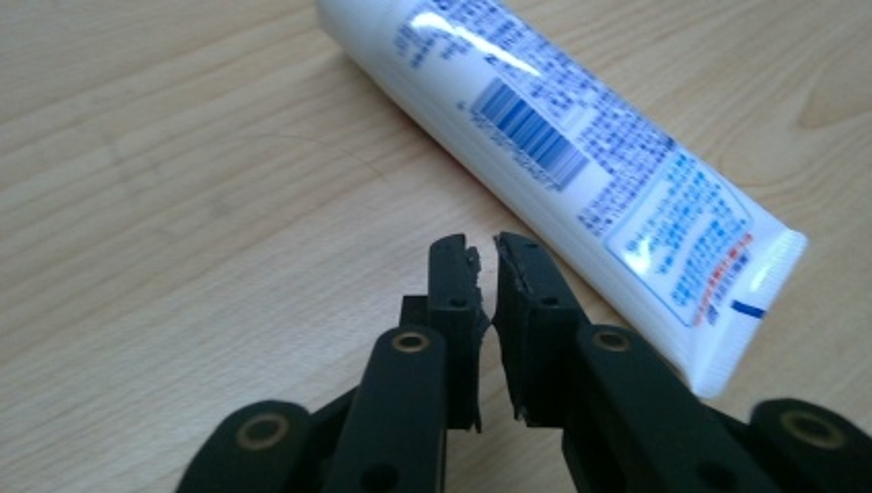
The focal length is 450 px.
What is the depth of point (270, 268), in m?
0.127
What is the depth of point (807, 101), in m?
0.163
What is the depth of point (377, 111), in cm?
14.8
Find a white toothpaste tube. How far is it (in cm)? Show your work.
Location: (667, 239)
Opposite edges: (511, 205), (618, 94)
Span in the image = sqrt((618 - 511)**2 + (205 - 94)**2) = 154 px
Real span ~ 4.2 cm
Depth = focal length * real span / span in the image = 450 * 4.2 / 154 = 12.3 cm
